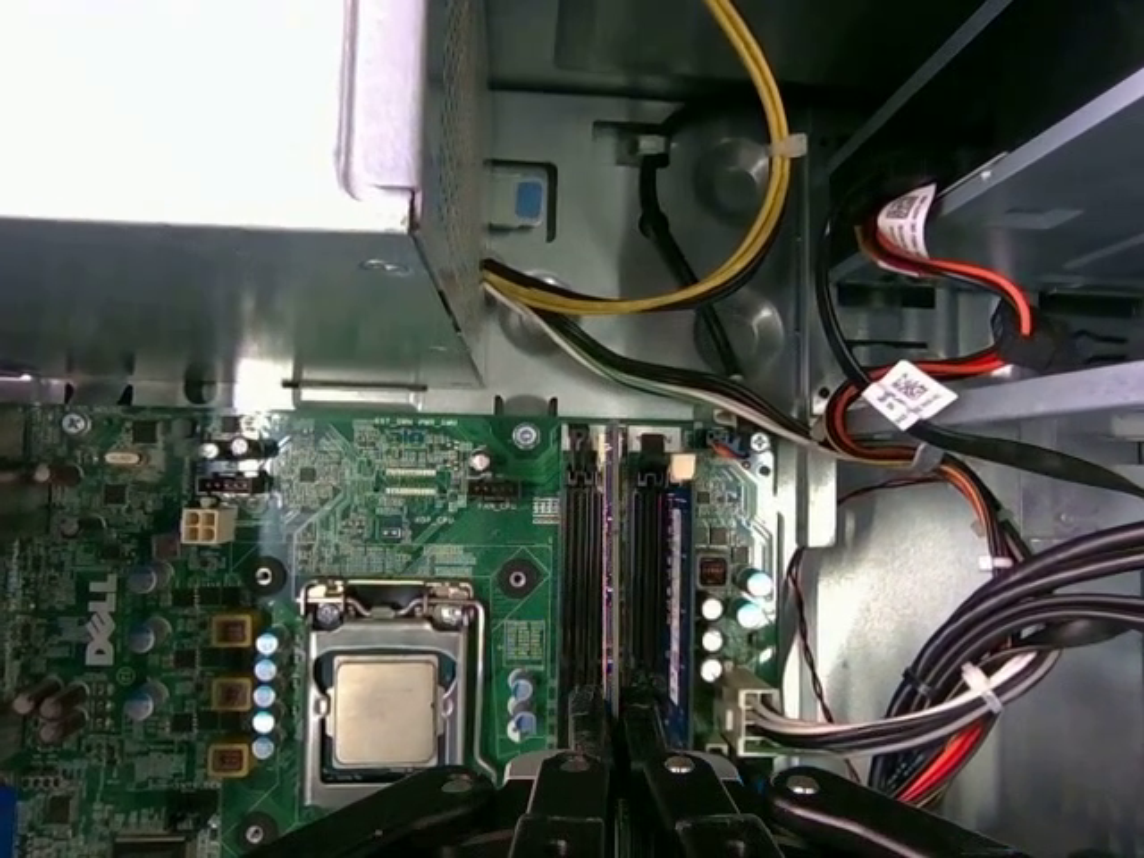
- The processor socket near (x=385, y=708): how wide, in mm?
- Roughly 30 mm.
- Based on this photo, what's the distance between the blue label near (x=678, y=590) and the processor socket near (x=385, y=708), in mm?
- Roughly 92 mm.
